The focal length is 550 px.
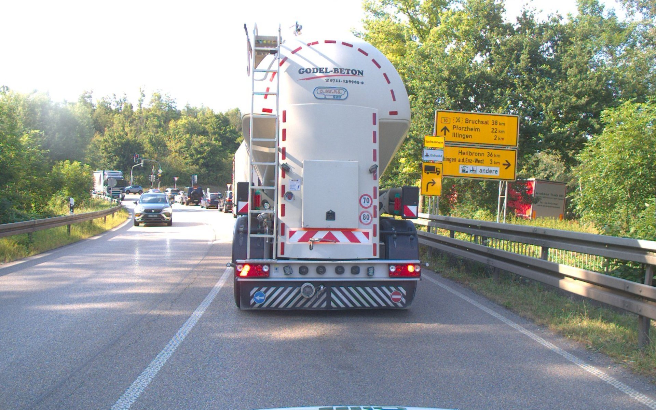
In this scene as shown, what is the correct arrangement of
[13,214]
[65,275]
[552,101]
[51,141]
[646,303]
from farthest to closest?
1. [51,141]
2. [552,101]
3. [13,214]
4. [65,275]
5. [646,303]

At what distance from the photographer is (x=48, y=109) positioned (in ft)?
151

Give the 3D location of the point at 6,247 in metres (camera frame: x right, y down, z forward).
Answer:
(-8.27, 1.11, 13.94)

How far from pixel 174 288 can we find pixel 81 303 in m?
1.61

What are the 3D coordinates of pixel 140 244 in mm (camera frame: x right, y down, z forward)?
(-6175, 1311, 17658)

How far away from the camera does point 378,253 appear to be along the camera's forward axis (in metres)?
7.22

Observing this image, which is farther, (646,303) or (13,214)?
(13,214)

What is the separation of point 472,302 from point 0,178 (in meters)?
16.8

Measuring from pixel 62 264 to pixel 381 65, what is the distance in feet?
29.3

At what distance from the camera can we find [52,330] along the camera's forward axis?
6297 millimetres

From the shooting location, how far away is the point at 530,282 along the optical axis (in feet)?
31.1

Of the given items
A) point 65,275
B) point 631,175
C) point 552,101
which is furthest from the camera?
point 552,101

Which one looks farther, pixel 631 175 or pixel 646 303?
pixel 631 175

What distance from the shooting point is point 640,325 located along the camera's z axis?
7.06 m

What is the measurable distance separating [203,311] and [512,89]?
70.5 feet

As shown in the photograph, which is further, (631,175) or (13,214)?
(13,214)

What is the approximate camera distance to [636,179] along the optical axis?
14.3 meters

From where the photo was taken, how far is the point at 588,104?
24.1m

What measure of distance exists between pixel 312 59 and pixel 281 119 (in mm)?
897

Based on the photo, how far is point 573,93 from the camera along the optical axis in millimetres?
23836

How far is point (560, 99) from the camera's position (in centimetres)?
2403

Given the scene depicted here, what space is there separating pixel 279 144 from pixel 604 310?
16.8ft

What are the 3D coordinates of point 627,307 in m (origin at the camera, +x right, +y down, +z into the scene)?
(3.16, 1.08, 5.93)
